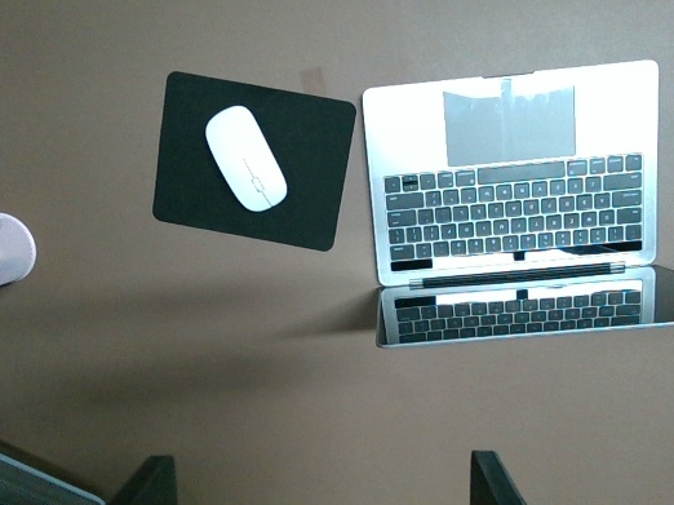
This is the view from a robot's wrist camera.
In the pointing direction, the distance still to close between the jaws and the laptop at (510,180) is 377mm.
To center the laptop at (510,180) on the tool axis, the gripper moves 171mm to the right and 131mm up.
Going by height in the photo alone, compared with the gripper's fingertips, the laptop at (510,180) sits higher.
